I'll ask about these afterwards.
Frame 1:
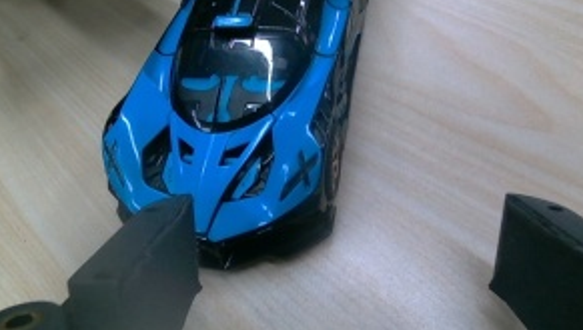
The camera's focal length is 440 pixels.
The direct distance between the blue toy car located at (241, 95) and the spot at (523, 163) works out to 0.08 meters.
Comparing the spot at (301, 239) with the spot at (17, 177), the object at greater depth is the spot at (17, 177).
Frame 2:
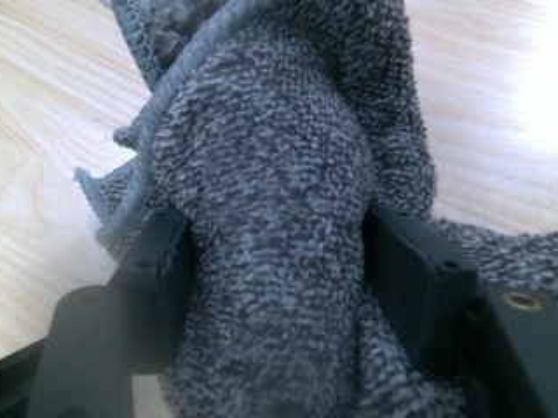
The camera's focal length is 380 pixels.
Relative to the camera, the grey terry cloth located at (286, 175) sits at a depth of 0.08 meters.
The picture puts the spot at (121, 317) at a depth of 0.06 meters.
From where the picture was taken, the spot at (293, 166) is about 0.08 meters away.
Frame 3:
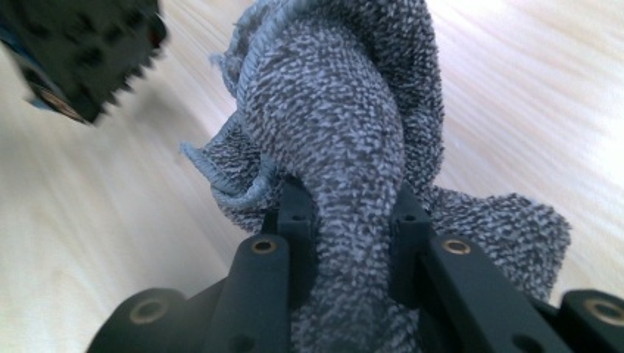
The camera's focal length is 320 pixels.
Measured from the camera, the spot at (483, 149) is 0.18 meters away.
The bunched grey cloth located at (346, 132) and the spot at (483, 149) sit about 0.13 meters from each other.
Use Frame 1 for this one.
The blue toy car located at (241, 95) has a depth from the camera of 0.12 meters.
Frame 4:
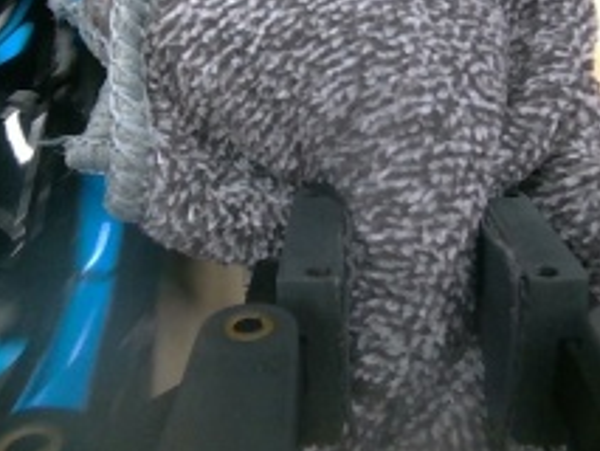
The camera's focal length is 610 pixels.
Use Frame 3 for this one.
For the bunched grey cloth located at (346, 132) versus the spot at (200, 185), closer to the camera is the bunched grey cloth located at (346, 132).
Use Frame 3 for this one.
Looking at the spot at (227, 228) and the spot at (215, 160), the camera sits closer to the spot at (215, 160).
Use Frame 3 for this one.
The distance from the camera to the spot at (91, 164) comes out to 0.19 meters.
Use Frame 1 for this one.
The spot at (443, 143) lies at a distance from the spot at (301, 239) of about 0.06 meters.
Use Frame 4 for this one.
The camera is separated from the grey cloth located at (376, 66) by 0.07 meters.
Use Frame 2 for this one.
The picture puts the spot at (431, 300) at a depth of 0.07 meters.
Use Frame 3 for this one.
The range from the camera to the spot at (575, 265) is 0.15 meters.
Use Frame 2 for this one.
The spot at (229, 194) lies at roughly 0.08 meters from the camera.
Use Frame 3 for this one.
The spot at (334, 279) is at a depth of 0.07 meters.
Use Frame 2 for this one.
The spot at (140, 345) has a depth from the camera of 0.07 meters.
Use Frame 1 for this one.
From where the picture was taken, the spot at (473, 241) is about 0.11 meters away.
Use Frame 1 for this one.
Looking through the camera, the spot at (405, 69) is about 0.16 meters away.
